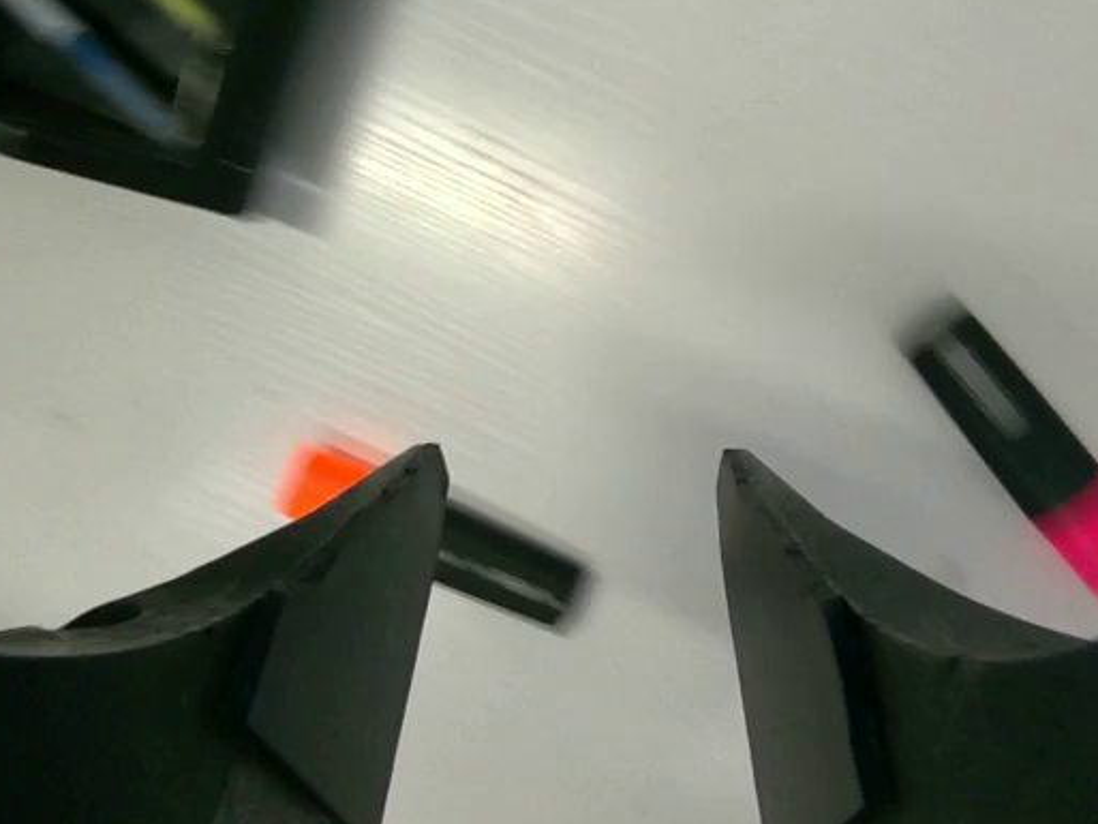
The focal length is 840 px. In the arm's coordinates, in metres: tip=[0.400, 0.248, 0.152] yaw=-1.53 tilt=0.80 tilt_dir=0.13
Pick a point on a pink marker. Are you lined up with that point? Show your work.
Pink marker: pixel (1015, 431)
Going straight down, the gripper lands at: (633, 386)
Gap right in the image ≈ 0.119 m
Gap up in the image ≈ -0.011 m
Image right, in the arm's axes = (cos(yaw), sin(yaw)) = (cos(-1.53), sin(-1.53)) = (0.041, -0.999)
Image up, in the arm's axes = (-sin(yaw), cos(yaw)) = (0.999, 0.041)
Move = gap right × image right + gap up × image up = 0.119 × (0.041, -0.999) + (-0.011) × (0.999, 0.041) = (-0.006, -0.119) m
New position = tip + move = (0.400, 0.248) + (-0.006, -0.119) = (0.394, 0.129) m
Distance to move = √((-0.006)² + (-0.119)²) = 0.119 m
Lined up (within 0.02 m)? 0.119 ≥ 0.02, so no
